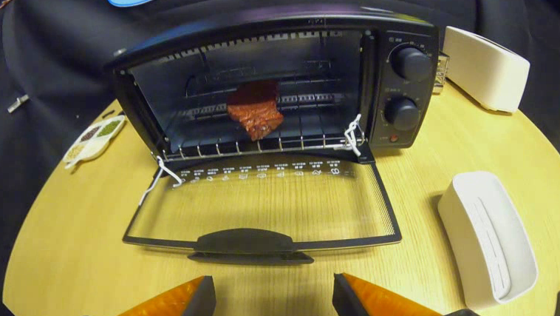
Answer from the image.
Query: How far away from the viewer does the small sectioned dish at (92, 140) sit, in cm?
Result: 42.7 cm
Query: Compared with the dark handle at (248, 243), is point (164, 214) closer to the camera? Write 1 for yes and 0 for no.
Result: 0
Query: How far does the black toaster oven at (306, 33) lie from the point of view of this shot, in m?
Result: 0.180 m
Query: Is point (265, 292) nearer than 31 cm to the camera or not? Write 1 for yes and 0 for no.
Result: 1
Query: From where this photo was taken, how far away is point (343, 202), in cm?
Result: 24.9 cm
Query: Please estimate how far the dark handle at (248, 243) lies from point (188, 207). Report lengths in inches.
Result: 5.1 in
